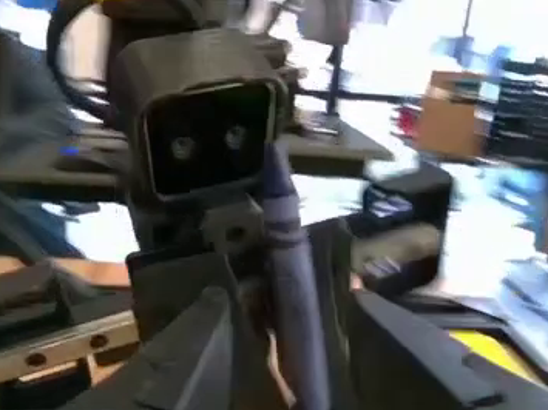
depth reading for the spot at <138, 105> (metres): 0.15
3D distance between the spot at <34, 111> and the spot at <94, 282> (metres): 0.77
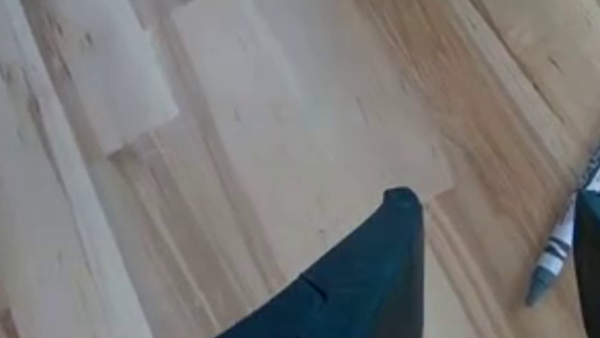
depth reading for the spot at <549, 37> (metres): 0.27
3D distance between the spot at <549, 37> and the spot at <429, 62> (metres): 0.05
